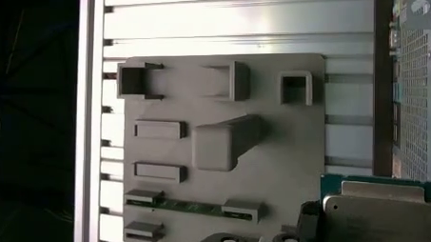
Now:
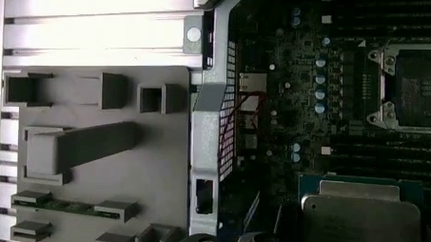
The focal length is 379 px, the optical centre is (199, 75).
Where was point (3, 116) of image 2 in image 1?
[103, 110]
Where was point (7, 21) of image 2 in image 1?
[106, 9]
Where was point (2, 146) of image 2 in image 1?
[103, 142]
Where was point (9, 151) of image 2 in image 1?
[109, 147]
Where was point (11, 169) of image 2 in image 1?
[113, 166]
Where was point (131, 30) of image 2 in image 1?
[253, 15]
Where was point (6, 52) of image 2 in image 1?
[105, 43]
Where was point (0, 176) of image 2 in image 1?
[101, 174]
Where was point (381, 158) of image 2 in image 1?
out of view
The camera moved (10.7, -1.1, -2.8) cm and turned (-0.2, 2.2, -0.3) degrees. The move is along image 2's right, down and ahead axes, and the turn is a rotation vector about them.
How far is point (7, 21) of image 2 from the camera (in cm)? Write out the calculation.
Match in image 1: (106, 9)
Lens distortion: small
Corrected for the turn = (106, 9) rotated by (0.2, -2.2, 0.3) degrees = (91, 6)
Parallax in x = 91 - 7 = 84 px
Pixels from centre = 91 - 199 = -108 px
Depth = (focal length · move right - pixels from centre · move ahead) / parallax = (379 · 10.7 - (-108) · (-2.8)) / 84 = (4055.3 - 302.4) / 84 = 3752.9 / 84 = 44.7 cm
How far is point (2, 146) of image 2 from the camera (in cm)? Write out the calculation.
Match in image 1: (103, 142)
Lens distortion: small
Corrected for the turn = (103, 142) rotated by (0.2, -2.2, 0.3) degrees = (87, 141)
Parallax in x = 87 - 2 = 85 px
Pixels from centre = 87 - 199 = -112 px
Depth = (focal length · move right - pixels from centre · move ahead) / parallax = (379 · 10.7 - (-112) · (-2.8)) / 85 = (4055.3 - 313.6) / 85 = 3741.7 / 85 = 44.0 cm
